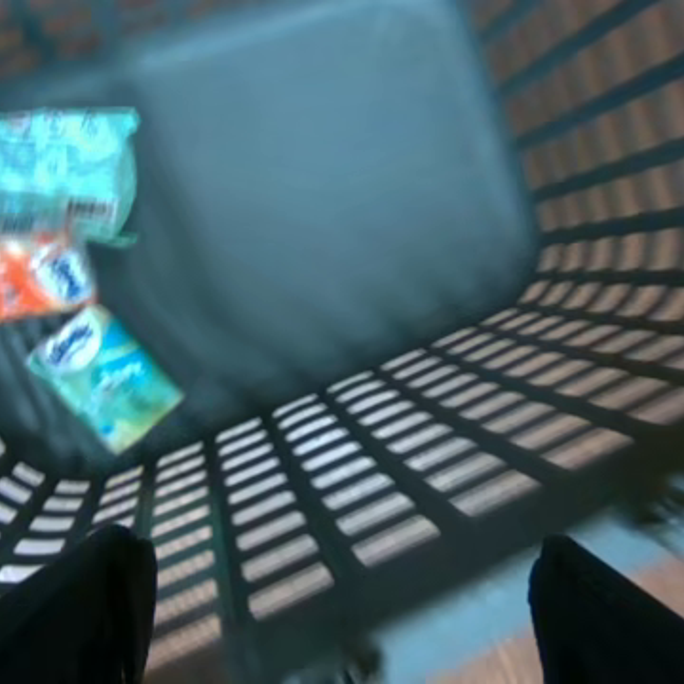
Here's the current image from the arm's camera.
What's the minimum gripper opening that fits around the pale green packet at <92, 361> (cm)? Looks like 5.0 centimeters.
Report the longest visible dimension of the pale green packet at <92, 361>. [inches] Roughly 2.9 inches at its longest.
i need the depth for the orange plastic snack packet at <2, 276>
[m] I'd say 0.313 meters.
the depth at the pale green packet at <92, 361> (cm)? The pale green packet at <92, 361> sits about 34.0 centimeters away.
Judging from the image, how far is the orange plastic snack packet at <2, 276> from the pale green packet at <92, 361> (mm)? About 63 millimeters, straight-line.
